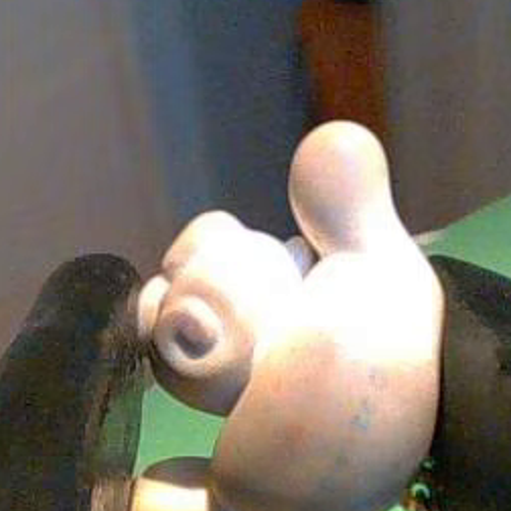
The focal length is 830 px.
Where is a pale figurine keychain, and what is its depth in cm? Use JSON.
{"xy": [297, 339], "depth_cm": 8.0}
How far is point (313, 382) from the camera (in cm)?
7.7
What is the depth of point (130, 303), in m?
0.087
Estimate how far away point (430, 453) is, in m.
0.085
